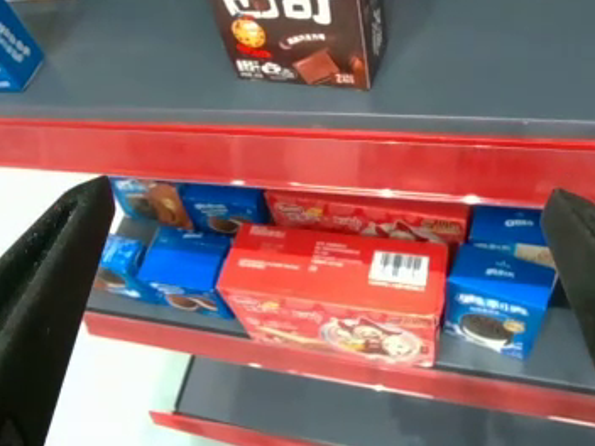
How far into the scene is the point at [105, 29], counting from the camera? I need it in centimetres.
42.9 centimetres

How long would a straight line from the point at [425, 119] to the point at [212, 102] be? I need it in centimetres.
13.5 centimetres

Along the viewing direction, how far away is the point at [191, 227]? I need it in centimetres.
81.9 centimetres

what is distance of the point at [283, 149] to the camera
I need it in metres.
0.341 metres

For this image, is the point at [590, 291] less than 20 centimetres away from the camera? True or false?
true

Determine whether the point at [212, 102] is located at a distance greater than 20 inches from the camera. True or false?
false

